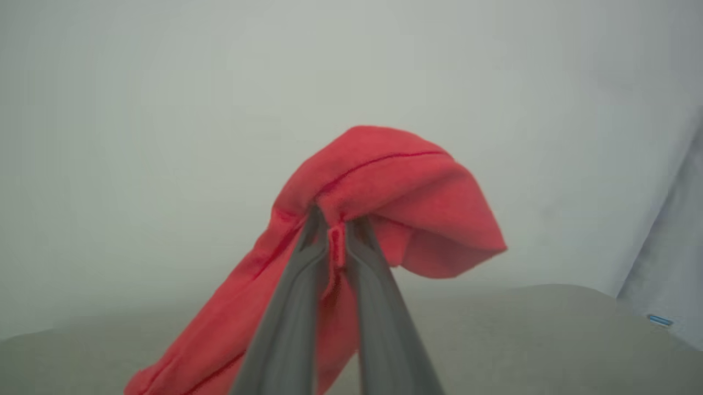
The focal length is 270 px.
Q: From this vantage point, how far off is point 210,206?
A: 49.6 cm or so.
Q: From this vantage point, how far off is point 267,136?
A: 48.7 cm or so.
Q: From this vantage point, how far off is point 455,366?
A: 34.1 cm or so.
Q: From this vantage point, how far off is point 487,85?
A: 56.5 cm or so.
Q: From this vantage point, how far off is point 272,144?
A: 49.3 cm or so.
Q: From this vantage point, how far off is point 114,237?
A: 47.3 cm or so.
